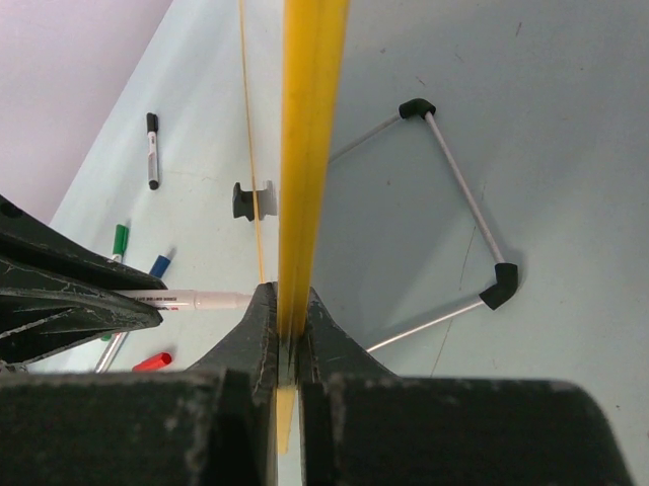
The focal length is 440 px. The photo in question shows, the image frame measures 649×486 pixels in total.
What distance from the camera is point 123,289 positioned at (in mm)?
203

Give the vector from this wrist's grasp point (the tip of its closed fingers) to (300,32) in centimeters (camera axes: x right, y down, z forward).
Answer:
(0.9, -4.4, -9.5)

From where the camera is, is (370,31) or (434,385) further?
(370,31)

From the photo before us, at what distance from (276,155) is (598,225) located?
250 mm

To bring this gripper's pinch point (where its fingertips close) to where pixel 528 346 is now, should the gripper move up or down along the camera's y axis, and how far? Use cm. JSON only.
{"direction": "down", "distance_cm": 3.2}

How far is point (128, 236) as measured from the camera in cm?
49.3

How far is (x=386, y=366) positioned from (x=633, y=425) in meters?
0.11

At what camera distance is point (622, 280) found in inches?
8.03

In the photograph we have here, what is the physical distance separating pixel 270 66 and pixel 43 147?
0.47 metres

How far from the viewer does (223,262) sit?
372 mm

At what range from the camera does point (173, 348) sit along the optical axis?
1.205 feet

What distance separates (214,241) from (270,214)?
0.07 m

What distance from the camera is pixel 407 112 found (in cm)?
30.8

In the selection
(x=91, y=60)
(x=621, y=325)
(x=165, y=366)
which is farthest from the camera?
(x=91, y=60)

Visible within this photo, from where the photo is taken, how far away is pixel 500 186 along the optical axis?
0.25 meters

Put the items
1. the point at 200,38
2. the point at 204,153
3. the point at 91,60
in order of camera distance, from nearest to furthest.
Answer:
1. the point at 204,153
2. the point at 200,38
3. the point at 91,60

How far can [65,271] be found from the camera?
191mm

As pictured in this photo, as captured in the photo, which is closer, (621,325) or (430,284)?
(621,325)

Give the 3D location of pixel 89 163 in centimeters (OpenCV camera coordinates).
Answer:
(-37.1, -12.6, 66.1)

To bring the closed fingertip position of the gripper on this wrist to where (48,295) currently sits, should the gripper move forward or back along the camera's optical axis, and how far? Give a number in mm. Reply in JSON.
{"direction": "forward", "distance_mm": 30}

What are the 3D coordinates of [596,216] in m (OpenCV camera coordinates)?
(0.131, -0.013, 0.220)

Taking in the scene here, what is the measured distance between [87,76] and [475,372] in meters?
0.75

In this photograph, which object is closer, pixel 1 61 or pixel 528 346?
pixel 528 346

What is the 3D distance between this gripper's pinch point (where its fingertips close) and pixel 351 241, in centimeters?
15.5

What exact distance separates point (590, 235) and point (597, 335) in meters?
0.05

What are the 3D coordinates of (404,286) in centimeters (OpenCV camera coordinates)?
(4.7, 2.6, 26.4)

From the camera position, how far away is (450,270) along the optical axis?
251 millimetres
